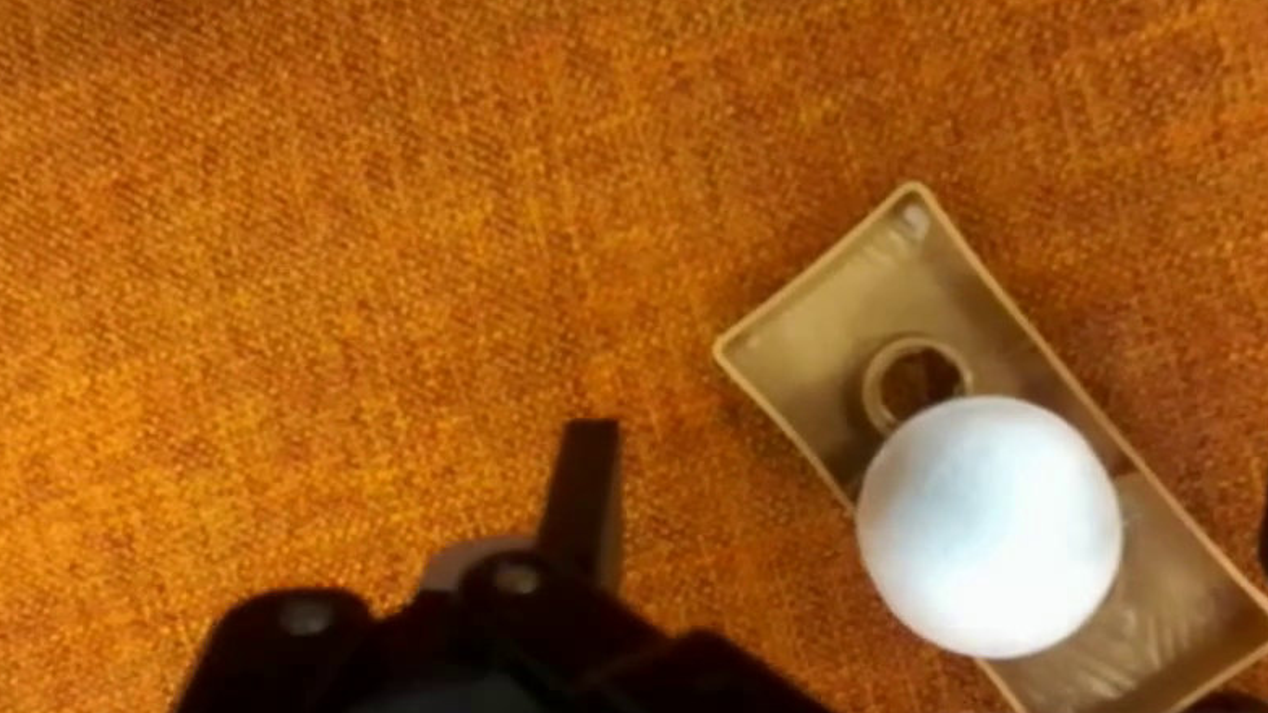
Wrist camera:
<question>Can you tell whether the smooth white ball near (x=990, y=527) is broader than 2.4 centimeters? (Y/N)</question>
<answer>Y</answer>
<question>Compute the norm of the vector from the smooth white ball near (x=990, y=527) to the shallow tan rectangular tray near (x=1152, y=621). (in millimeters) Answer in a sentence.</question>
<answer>From the smooth white ball near (x=990, y=527) to the shallow tan rectangular tray near (x=1152, y=621) it is 46 millimeters.</answer>
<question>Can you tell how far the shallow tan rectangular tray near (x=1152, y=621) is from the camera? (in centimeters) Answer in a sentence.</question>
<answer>From the viewpoint of this photo, the shallow tan rectangular tray near (x=1152, y=621) is 18.7 centimeters away.</answer>
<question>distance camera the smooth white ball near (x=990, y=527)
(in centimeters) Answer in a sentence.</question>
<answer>Looking through the camera, the smooth white ball near (x=990, y=527) is about 15.9 centimeters away.</answer>
